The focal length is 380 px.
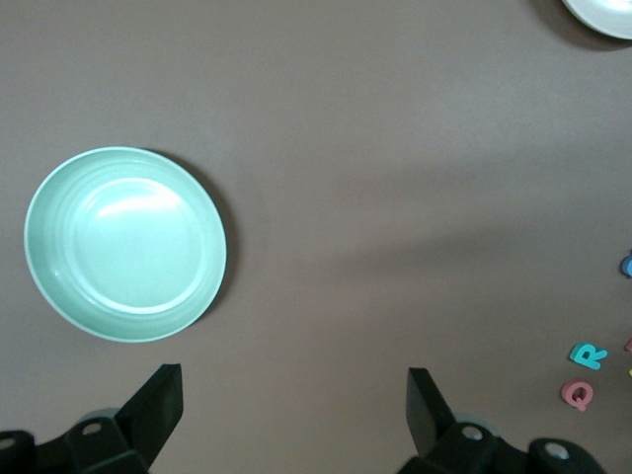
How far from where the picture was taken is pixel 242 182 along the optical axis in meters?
0.398

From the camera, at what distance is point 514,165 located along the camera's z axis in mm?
403

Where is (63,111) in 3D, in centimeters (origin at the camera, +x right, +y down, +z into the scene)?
(-25.6, -13.0, 38.0)

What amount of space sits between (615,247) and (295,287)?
1.179 feet

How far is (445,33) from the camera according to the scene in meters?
0.377

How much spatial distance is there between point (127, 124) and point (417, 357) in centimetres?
40.1

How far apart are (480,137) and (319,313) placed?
0.254 metres

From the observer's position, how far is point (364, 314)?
0.429m

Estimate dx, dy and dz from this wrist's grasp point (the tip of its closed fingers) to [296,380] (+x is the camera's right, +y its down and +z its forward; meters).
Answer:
(-0.015, 0.099, 0.277)

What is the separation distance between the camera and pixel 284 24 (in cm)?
37.1

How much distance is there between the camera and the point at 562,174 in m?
0.407

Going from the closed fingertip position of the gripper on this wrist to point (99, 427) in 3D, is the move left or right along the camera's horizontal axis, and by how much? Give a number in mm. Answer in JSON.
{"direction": "left", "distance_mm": 50}

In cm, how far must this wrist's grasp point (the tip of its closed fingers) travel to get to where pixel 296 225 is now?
25.6

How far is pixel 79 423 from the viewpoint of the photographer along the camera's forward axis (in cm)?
10.5

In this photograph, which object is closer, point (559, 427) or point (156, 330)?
point (156, 330)

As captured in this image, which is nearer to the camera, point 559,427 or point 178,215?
point 178,215

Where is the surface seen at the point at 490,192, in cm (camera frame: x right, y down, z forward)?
(18.3, -5.3, 40.7)

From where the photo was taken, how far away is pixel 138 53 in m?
0.372

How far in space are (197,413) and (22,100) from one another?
0.380 meters

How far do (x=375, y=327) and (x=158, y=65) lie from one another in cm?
35.5

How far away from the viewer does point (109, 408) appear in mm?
441

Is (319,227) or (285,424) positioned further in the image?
(285,424)

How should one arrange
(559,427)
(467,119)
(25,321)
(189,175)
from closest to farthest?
(189,175) → (467,119) → (25,321) → (559,427)

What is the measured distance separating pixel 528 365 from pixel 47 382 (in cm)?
55.7

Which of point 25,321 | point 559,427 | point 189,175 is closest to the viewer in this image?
point 189,175

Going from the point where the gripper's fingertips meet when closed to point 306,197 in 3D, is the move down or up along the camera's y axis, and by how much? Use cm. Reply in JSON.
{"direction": "up", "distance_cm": 10.9}

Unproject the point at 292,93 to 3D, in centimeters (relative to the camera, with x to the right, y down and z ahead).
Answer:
(-2.6, -14.8, 38.3)
